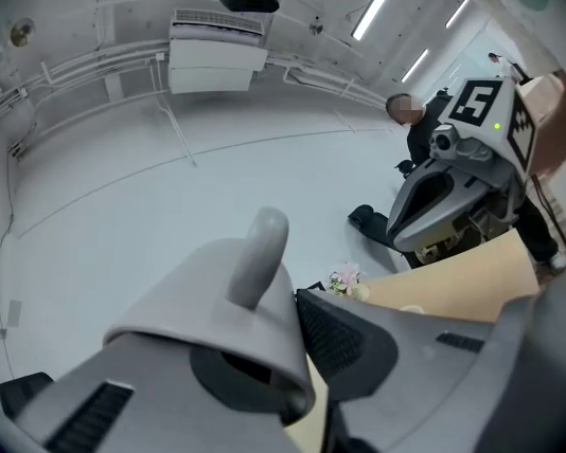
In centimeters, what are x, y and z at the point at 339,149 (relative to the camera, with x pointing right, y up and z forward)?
(70.7, 94.9, 178.6)

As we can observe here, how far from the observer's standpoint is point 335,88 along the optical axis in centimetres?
183.4

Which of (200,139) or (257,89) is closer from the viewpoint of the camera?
(200,139)

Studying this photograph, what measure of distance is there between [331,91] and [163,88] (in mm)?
2211

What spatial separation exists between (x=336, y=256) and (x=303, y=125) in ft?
5.16

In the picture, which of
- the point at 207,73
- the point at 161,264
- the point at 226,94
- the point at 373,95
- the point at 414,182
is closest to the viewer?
the point at 414,182

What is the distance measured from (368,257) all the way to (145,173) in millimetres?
1798

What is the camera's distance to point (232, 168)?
3.611 ft

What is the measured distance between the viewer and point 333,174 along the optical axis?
152.5 cm

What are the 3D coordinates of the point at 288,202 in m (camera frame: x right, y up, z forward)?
(0.043, 0.177, 1.174)

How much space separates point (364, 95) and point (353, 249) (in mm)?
3139

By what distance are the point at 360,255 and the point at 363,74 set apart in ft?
14.05

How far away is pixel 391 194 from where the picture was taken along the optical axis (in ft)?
6.20

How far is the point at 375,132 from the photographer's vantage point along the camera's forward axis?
8.946 ft

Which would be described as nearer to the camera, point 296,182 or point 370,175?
point 296,182

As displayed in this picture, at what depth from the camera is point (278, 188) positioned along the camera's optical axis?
1186 mm

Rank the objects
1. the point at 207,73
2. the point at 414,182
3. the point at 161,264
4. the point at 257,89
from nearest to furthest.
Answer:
the point at 414,182 < the point at 161,264 < the point at 207,73 < the point at 257,89

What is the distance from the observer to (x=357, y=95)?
2.25 m

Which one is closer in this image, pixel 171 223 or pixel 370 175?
pixel 171 223

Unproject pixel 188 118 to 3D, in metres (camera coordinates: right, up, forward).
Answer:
(-0.868, 0.971, 1.135)

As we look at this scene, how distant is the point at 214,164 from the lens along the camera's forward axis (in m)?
1.06

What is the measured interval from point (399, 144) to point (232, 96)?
13.079 feet

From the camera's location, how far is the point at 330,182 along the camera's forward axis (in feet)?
4.76
